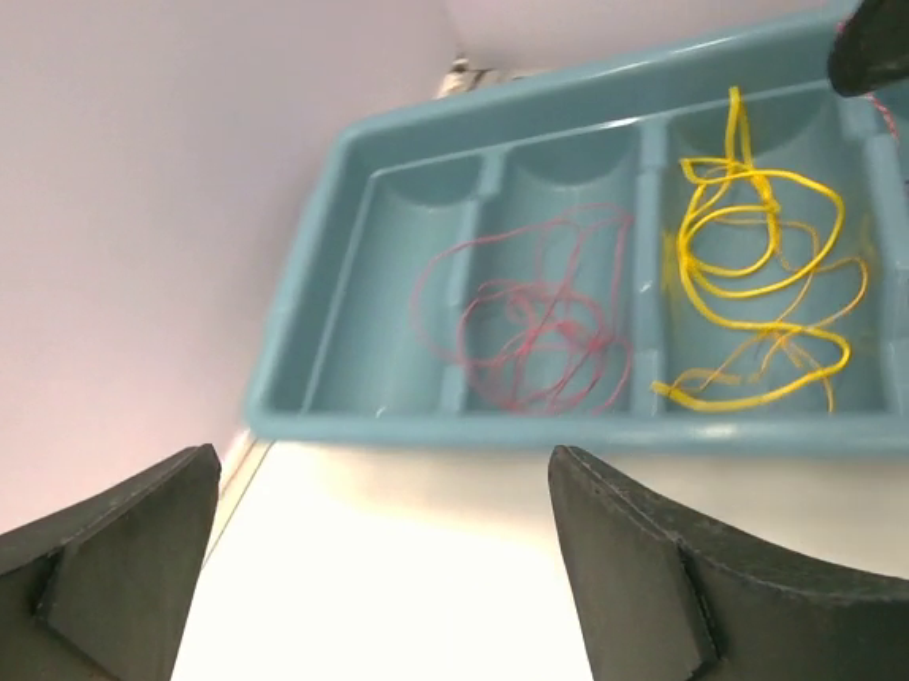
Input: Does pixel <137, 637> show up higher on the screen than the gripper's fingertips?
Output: no
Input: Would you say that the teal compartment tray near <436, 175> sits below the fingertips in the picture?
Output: no
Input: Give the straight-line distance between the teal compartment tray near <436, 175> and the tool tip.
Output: ~0.436 metres
